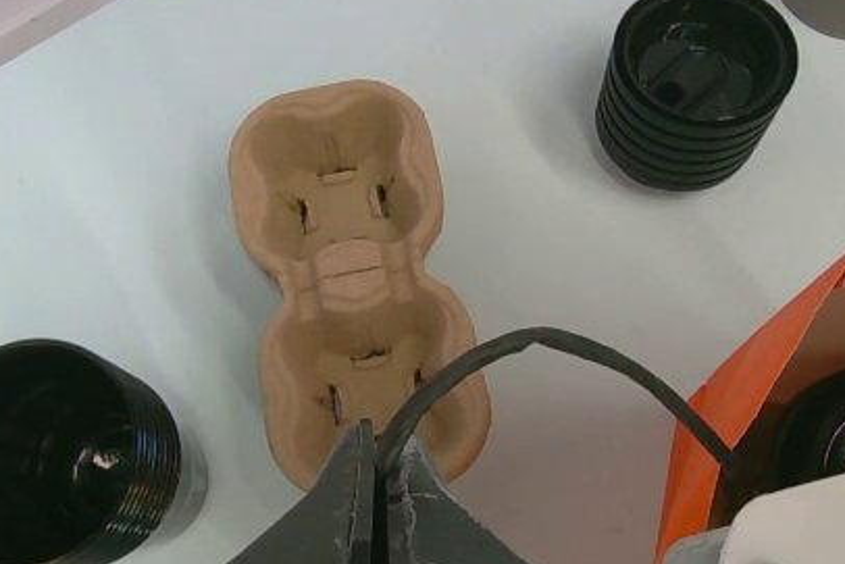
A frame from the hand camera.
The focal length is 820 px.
### Tell me whether the brown pulp cup carrier sits left of the fingers.
yep

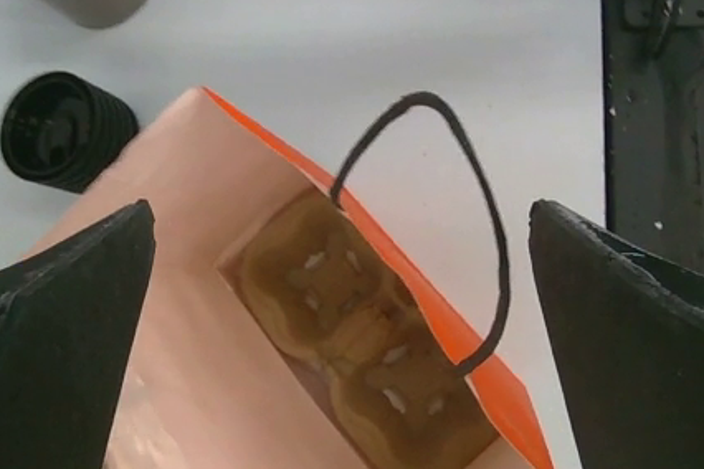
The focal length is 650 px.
### Tell me whether the orange paper bag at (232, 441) sits left of the fingers.
yep

